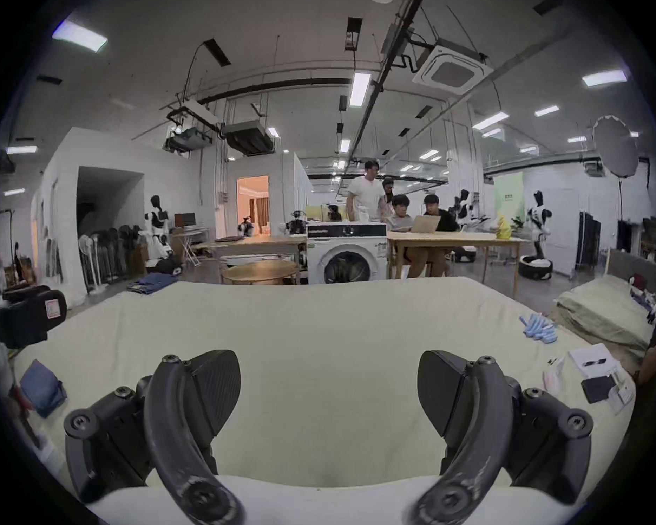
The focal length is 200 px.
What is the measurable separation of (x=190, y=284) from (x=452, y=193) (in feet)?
23.615

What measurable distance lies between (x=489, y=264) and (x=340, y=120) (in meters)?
7.588

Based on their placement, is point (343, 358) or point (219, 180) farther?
point (219, 180)

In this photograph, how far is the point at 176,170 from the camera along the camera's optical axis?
4.182 m

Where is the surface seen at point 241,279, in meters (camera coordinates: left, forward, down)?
(0.707, 1.540, 0.141)

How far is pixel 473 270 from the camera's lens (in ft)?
10.187

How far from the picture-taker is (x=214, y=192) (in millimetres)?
5160

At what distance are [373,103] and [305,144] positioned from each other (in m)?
5.136

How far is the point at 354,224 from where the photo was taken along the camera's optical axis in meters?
1.387

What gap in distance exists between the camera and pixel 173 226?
4.266m

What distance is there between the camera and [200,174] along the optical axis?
4.973 meters

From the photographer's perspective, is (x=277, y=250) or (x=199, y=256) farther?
(x=199, y=256)

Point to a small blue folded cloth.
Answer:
(41, 388)

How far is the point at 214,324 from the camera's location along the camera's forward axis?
56.8cm

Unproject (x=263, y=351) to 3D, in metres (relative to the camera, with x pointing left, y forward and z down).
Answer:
(0.159, 0.449, 0.222)

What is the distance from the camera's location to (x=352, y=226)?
1.381 m

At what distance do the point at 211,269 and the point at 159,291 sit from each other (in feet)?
10.800
